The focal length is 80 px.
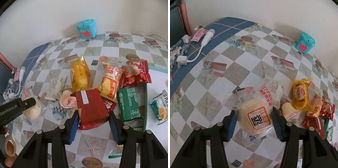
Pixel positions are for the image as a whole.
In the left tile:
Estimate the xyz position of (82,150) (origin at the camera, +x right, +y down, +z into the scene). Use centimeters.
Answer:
(-1.0, 15.7, 14.0)

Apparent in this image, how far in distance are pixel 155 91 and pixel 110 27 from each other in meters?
0.36

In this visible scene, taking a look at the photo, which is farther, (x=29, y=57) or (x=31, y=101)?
(x=29, y=57)

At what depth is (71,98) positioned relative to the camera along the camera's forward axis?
18.9 cm

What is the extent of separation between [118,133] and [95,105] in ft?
0.18

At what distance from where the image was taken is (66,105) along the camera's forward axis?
19.1cm

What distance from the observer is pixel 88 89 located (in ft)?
0.70

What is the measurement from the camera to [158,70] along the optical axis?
0.502ft

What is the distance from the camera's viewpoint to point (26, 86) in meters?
0.33

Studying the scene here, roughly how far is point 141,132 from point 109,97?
0.11m

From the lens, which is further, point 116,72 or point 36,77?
point 36,77

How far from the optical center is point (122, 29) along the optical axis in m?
0.30

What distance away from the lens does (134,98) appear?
14.2 cm

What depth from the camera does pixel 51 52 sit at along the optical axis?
1.293 ft

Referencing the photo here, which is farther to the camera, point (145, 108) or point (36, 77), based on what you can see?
point (36, 77)

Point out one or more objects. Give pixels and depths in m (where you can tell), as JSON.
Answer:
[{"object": "orange chip bag", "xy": [110, 82], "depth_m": 0.165}, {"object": "round jelly cup", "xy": [67, 102], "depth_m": 0.189}, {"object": "shiny red crumpled bag", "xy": [136, 74], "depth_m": 0.147}, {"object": "glossy yellow bread bag", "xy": [80, 75], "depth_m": 0.191}, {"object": "small green-white pouch", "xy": [162, 104]}, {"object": "green brick-shaped pack", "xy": [129, 103], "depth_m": 0.142}]

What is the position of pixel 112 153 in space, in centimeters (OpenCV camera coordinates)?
(5.6, 14.7, 11.1)

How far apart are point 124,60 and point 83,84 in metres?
0.16
